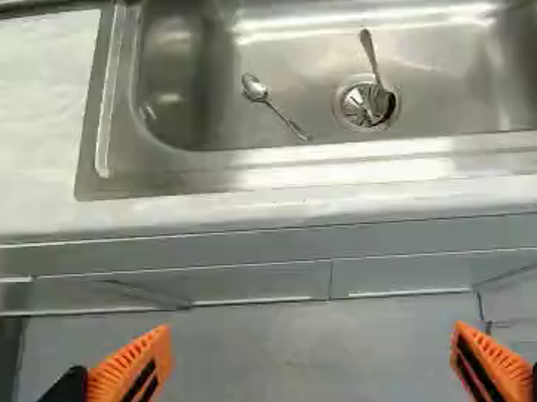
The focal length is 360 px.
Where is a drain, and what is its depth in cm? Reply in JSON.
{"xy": [362, 110], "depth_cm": 58.7}
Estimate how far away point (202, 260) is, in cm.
44.6
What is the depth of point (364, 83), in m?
0.596
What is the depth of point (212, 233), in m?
0.350
